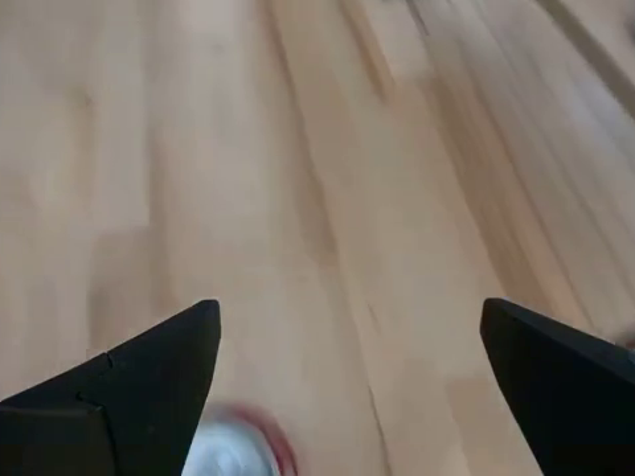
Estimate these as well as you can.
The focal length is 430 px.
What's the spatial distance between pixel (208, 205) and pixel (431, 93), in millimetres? 225 mm.
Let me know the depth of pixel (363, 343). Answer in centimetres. 29.3 cm.
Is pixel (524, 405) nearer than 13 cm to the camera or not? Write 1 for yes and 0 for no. 1
